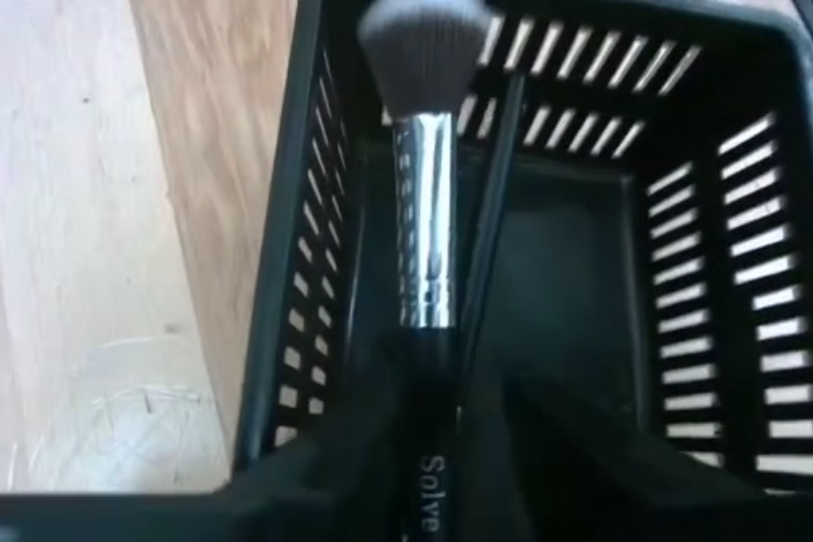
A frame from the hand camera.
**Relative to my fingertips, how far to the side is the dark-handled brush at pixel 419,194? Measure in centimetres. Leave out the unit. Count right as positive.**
-0.9

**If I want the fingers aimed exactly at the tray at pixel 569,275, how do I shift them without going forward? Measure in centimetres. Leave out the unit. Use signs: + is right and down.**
(3.6, -0.9)

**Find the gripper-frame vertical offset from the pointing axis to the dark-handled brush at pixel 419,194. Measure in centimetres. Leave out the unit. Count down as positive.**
-3.9

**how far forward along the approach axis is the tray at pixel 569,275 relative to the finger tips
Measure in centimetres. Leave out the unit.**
4.9

